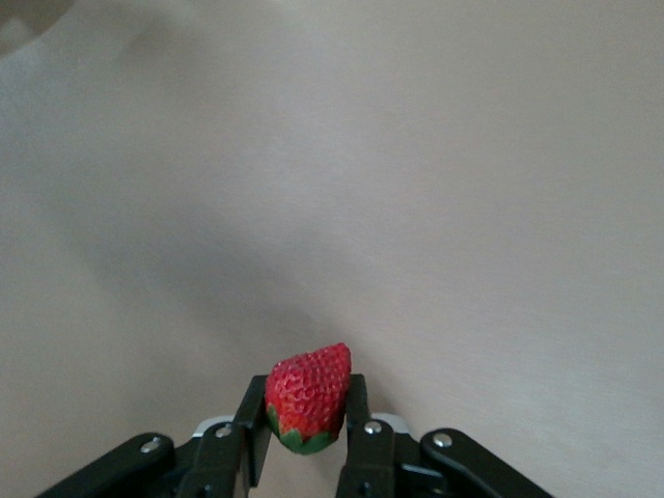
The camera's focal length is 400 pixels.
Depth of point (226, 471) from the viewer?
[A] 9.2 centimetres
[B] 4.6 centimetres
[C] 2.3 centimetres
A
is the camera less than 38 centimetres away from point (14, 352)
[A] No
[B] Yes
B
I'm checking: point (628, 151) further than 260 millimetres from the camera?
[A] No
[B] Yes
A
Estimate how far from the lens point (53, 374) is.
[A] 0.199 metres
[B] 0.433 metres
A
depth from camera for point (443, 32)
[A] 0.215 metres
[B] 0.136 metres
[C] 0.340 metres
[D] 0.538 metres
A
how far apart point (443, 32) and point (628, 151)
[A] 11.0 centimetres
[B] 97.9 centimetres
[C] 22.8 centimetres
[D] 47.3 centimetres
A
